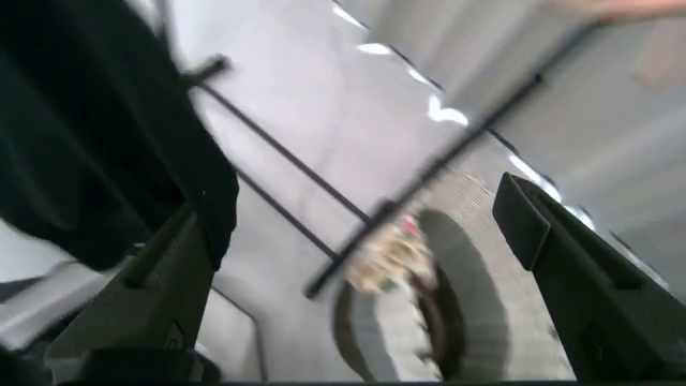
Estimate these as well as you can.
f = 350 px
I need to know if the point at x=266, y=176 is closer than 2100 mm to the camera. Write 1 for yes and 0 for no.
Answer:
1
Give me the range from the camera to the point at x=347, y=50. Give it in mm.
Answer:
Around 1388 mm.
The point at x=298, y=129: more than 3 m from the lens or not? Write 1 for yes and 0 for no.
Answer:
0
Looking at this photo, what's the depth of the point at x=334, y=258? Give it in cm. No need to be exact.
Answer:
That's 102 cm.
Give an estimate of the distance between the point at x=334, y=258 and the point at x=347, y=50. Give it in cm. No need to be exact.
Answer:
I'd say 85 cm.
